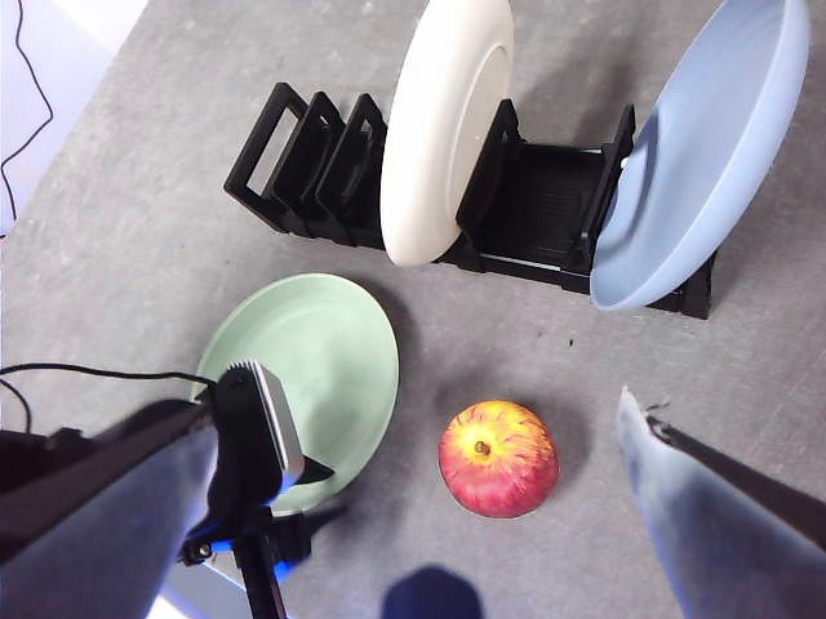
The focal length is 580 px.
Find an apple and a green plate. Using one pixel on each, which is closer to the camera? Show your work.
Apple: pixel (500, 458), depth ≈ 34.6 cm
Green plate: pixel (310, 355), depth ≈ 51.1 cm
Compare the depths: 34.6 < 51.1
Closer: apple
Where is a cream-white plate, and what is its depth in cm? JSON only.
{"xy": [445, 123], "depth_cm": 32.5}
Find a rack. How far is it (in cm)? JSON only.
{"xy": [542, 206], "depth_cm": 46.7}
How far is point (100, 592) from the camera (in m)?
0.09
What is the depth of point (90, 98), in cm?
84.7
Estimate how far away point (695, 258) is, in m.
0.28
